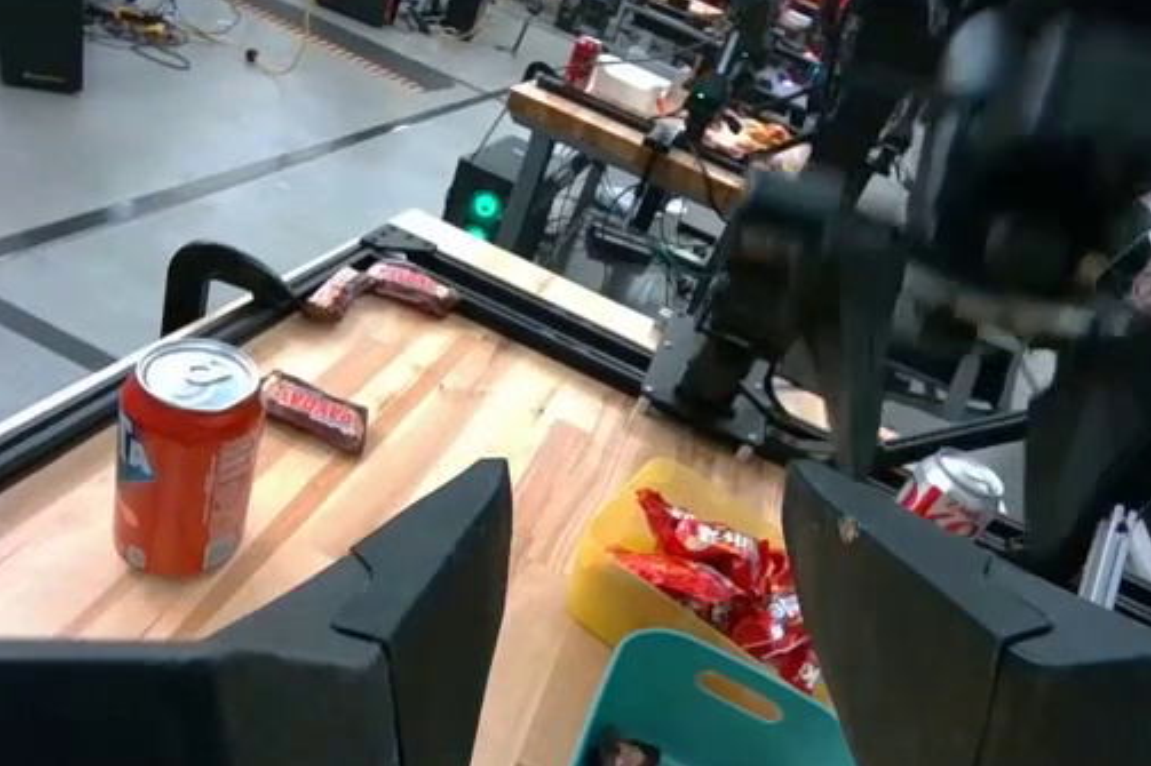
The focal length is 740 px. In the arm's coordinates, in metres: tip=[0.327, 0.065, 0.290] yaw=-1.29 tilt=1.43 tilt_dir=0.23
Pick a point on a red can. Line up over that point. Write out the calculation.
Red can: at (188, 428)
Going straight down, the gripper lands: below the image
Error right in the image ≈ -0.146 m
Error up in the image ≈ 0.204 m
Image right, in the arm's axes = (cos(yaw), sin(yaw)) = (cos(-1.29), sin(-1.29)) = (0.277, -0.961)
Image up, in the arm's axes = (-sin(yaw), cos(yaw)) = (0.961, 0.277)
Move = error right × image right + error up × image up = -0.146 × (0.277, -0.961) + 0.204 × (0.961, 0.277) = (0.156, 0.197) m
New position = tip + move = (0.327, 0.065) + (0.156, 0.197) = (0.483, 0.262) m
Distance to move = √(0.156² + 0.197²) = 0.251 m
Lined up to begin with (within 0.02 m)? 0.251 ≥ 0.02, so no
